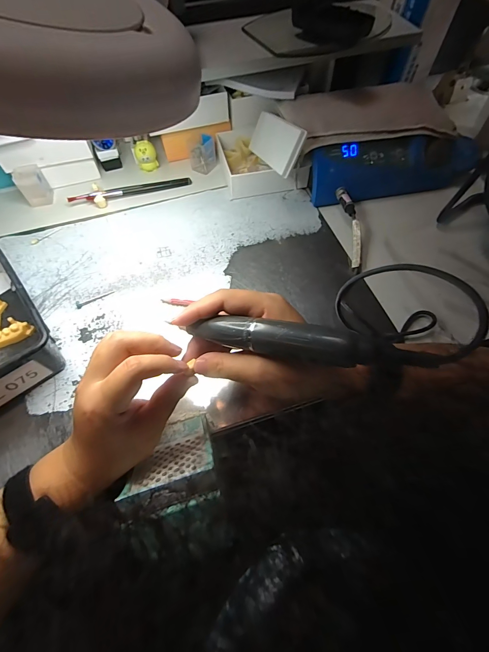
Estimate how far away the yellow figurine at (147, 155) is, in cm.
52.1
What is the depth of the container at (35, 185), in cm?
48.5
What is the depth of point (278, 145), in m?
0.453
